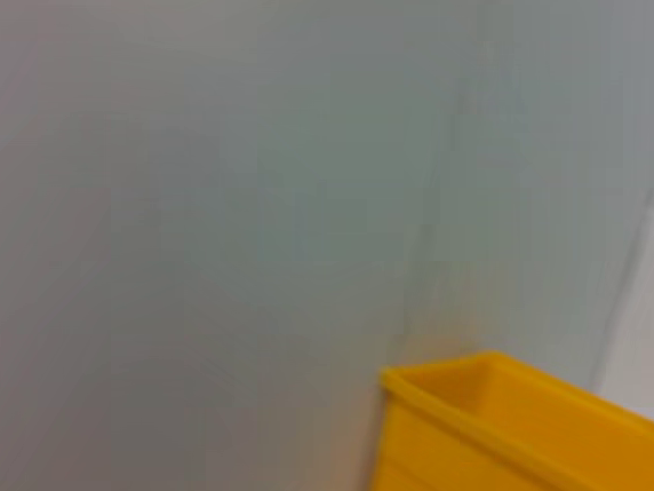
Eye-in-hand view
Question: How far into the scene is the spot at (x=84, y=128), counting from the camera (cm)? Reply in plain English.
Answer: The spot at (x=84, y=128) is at a depth of 27.7 cm.

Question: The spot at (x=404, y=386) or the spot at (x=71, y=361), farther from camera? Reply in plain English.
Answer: Of the two, the spot at (x=404, y=386) and the spot at (x=71, y=361), the farther is the spot at (x=404, y=386).

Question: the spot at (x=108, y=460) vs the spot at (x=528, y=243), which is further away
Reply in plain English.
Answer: Between the spot at (x=108, y=460) and the spot at (x=528, y=243), the more distant from the lens is the spot at (x=528, y=243).

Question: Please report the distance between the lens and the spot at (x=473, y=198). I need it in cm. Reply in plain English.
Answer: The distance between the lens and the spot at (x=473, y=198) is 49.1 cm.

